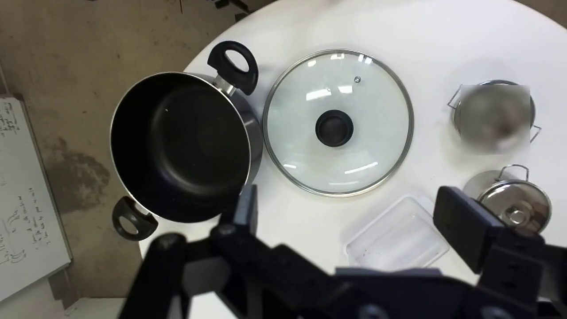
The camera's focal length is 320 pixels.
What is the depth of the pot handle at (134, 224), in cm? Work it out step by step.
Real size: about 7.8 cm
Opposite edges: (114, 207), (148, 236)
Apparent size = sqrt((148 - 114)^2 + (236 - 207)^2) = 45 px
Depth = focal length * real size / apparent size = 320 * 7.8 / 45 = 55.5 cm
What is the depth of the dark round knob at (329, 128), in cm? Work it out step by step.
Real size: about 5.9 cm
Opposite edges: (315, 128), (353, 128)
Apparent size = 353 - 315 = 38 px
Depth = focal length * real size / apparent size = 320 * 5.9 / 38 = 49.7 cm
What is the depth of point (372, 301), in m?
0.078
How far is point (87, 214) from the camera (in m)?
1.629
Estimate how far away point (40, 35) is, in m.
1.448
